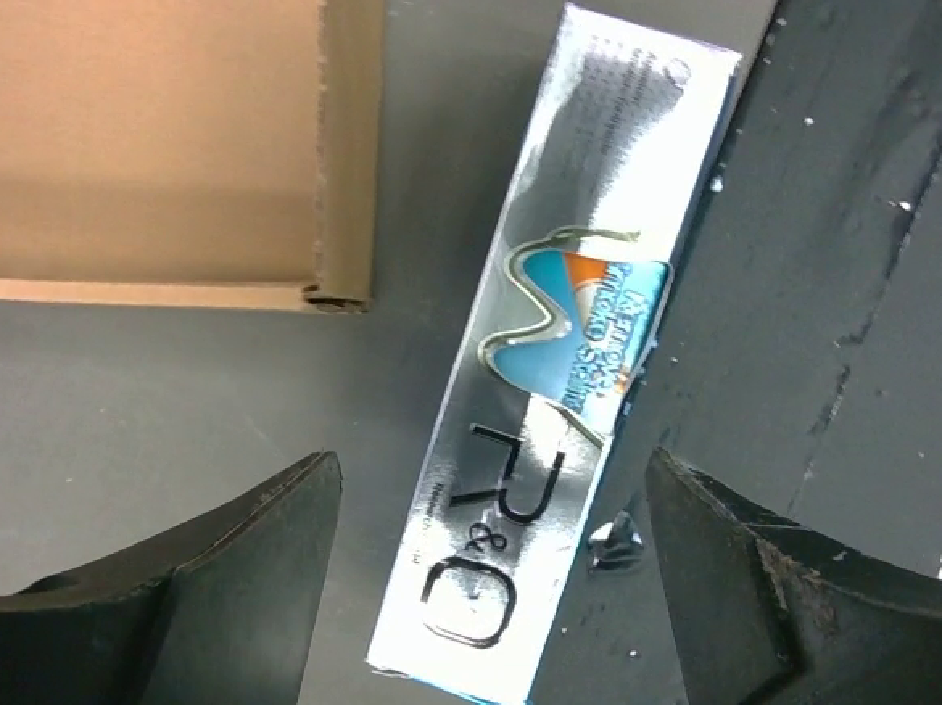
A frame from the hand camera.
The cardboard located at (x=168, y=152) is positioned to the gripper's left.
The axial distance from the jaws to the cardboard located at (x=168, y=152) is 10.4cm.
